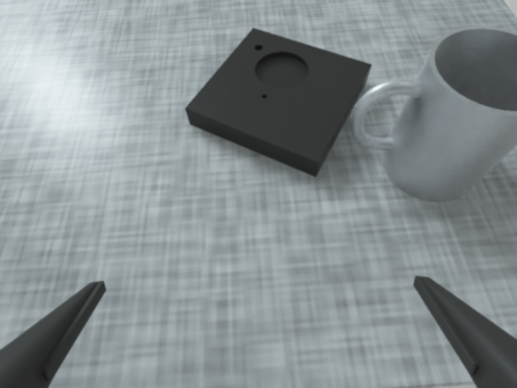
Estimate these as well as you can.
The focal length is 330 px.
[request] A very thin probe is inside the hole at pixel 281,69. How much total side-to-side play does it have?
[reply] roughly 5.0 cm
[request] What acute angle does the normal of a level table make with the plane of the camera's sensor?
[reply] roughly 61 deg
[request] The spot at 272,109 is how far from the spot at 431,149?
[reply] roughly 12.9 cm
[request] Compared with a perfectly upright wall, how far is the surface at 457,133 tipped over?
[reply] roughly 0 deg
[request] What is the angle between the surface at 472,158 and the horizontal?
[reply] roughly 90 deg
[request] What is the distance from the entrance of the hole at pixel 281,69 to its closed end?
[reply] roughly 0.6 cm
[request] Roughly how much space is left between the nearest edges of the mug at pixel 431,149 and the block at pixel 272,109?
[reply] roughly 1.7 cm
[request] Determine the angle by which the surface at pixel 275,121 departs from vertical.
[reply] roughly 90 deg
